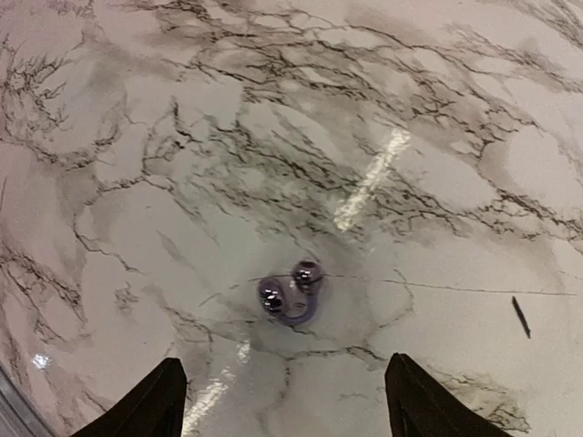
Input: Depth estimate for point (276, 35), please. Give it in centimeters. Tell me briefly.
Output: From the lens, point (276, 35) is about 15.9 cm away.
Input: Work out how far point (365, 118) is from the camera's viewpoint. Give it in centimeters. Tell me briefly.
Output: Looking through the camera, point (365, 118) is about 14.8 cm away.
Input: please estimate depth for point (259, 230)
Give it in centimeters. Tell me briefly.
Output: The camera sees point (259, 230) at a depth of 14.9 cm.
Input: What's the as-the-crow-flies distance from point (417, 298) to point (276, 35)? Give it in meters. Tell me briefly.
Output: The distance separating point (417, 298) and point (276, 35) is roughly 0.158 m.
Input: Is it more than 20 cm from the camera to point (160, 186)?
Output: Nope.
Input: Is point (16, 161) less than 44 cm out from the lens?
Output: Yep.
